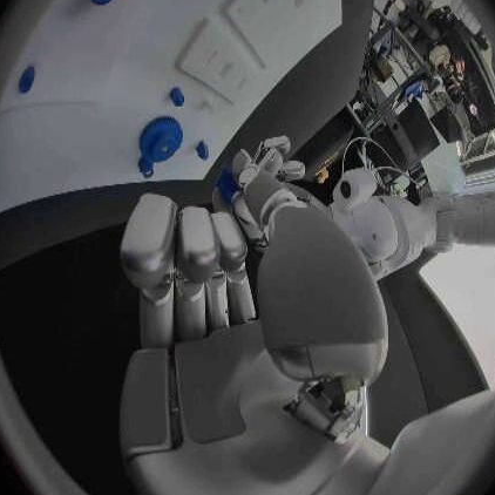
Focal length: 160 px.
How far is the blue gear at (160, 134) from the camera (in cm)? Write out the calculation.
Actual size: about 4.9 cm
Endpoints: (160, 117), (160, 162)
Size in the image = 162 - 117 = 45 px
Depth = focal length * actual size / size in the image = 160 * 4.9 / 45 = 17.4 cm
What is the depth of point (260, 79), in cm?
20.3
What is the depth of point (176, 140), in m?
0.185
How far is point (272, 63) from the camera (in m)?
0.187
